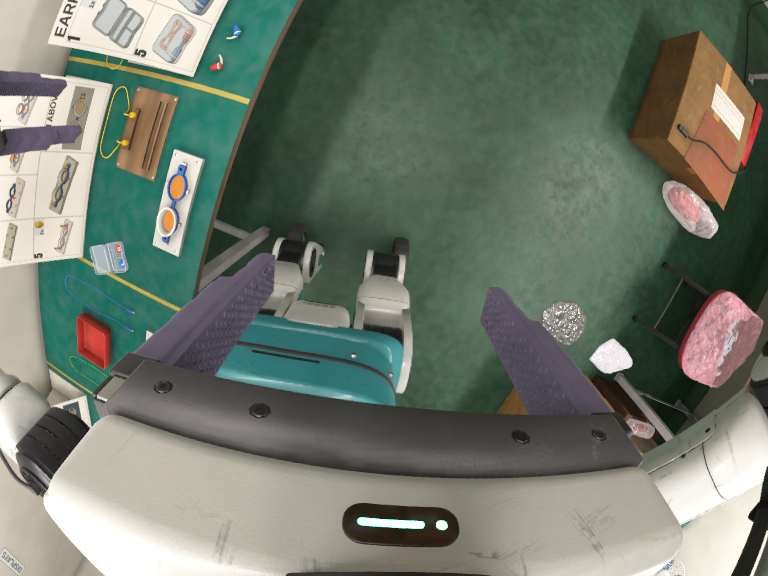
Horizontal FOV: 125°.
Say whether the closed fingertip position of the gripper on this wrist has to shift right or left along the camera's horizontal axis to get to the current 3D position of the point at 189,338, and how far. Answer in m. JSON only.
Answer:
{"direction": "left", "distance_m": 0.064}

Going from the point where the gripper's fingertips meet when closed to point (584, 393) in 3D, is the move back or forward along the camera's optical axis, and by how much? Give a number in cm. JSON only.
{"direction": "back", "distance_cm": 10.0}

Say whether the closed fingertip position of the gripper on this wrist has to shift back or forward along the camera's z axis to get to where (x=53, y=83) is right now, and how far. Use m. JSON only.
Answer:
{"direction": "forward", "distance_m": 0.021}

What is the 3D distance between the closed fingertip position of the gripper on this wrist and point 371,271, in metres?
0.74

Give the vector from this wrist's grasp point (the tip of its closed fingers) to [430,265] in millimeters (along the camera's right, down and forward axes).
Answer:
(195, -94, 1244)

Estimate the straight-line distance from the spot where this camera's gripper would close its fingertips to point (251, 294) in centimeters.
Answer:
7.7

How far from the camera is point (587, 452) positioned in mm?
67

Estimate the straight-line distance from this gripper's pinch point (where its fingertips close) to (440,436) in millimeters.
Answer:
142

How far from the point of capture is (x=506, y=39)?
43.30 inches

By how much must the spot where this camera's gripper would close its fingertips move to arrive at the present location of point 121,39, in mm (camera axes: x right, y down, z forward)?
(-428, -407, 149)

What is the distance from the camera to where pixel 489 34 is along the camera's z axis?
1.10 m

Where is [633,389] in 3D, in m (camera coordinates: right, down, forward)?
(1.365, 0.555, 1.533)

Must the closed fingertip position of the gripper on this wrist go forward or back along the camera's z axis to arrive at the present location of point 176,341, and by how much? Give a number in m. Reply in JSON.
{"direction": "back", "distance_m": 0.108}

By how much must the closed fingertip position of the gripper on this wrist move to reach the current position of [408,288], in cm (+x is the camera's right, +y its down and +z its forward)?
(10.6, 0.2, 128.1)

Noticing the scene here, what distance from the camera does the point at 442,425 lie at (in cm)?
7.3

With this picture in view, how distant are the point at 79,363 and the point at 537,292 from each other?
5.883ft

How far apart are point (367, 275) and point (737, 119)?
1.83m

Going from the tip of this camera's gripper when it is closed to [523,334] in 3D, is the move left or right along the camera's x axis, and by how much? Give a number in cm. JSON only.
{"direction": "right", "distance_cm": 6.6}

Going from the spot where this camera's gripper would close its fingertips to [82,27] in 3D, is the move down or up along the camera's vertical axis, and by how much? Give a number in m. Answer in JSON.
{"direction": "up", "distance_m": 0.401}

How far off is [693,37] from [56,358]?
8.956 feet
